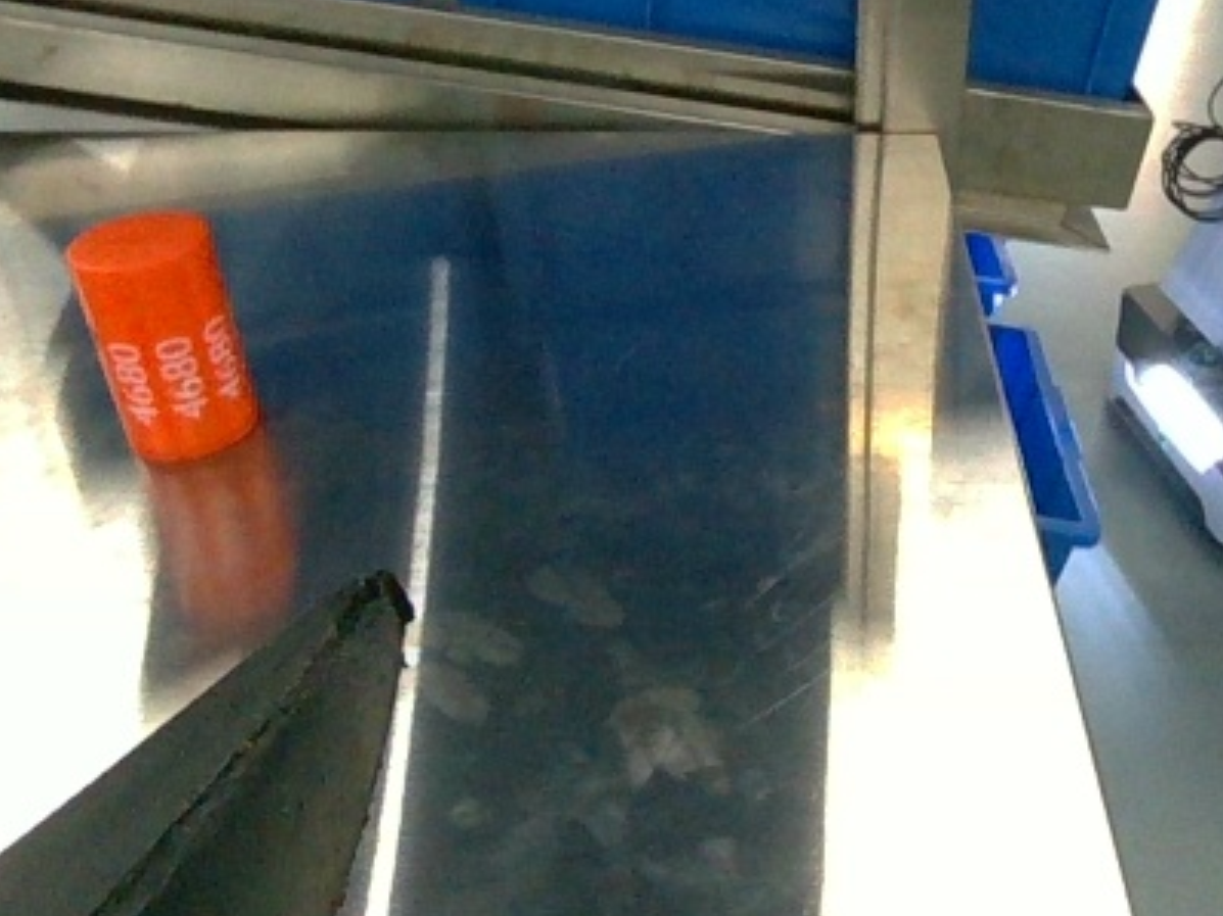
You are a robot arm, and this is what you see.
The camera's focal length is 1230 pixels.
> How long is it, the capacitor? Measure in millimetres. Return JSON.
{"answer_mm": 94}
